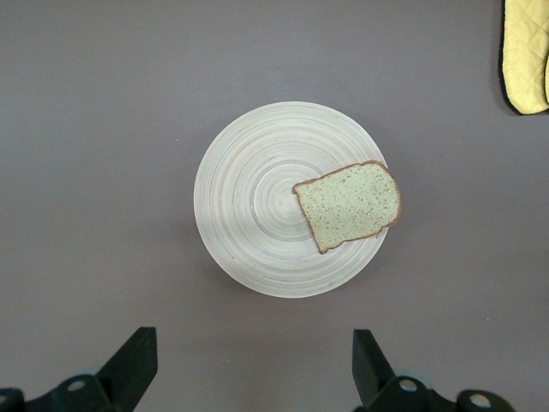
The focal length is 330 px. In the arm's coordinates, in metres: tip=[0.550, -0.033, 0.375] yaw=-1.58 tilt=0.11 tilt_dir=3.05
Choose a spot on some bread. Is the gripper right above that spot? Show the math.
Bread: pixel (347, 205)
Where the gripper would land: (272, 202)
Gap right in the picture ≈ 0.112 m
Gap up in the picture ≈ 0.000 m
Picture right, in the arm's axes = (cos(yaw), sin(yaw)) = (cos(-1.58), sin(-1.58)) = (-0.009, -1.000)
Picture up, in the arm's axes = (-sin(yaw), cos(yaw)) = (1.000, -0.009)
Move = gap right × picture right + gap up × picture up = 0.112 × (-0.009, -1.000) + 0.000 × (1.000, -0.009) = (-0.001, -0.112) m
Goal = tip + move = (0.550, -0.033) + (-0.001, -0.112) = (0.549, -0.145) m
Length of the move = √((-0.001)² + (-0.112)²) = 0.112 m
Lined up (within 0.02 m)? 0.112 ≥ 0.02, so no
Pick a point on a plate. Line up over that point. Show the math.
Plate: pixel (286, 143)
Where the gripper would land: (272, 202)
Gap right in the picture ≈ 0.023 m
Gap up in the picture ≈ 0.091 m
Picture right, in the arm's axes = (cos(yaw), sin(yaw)) = (cos(-1.58), sin(-1.58)) = (-0.009, -1.000)
Picture up, in the arm's axes = (-sin(yaw), cos(yaw)) = (1.000, -0.009)
Move = gap right × picture right + gap up × picture up = 0.023 × (-0.009, -1.000) + 0.091 × (1.000, -0.009) = (0.091, -0.024) m
Goal = tip + move = (0.550, -0.033) + (0.091, -0.024) = (0.641, -0.057) m
Length of the move = √(0.091² + (-0.024)²) = 0.094 m
Lined up already (within 0.02 m)? 0.094 ≥ 0.02, so no
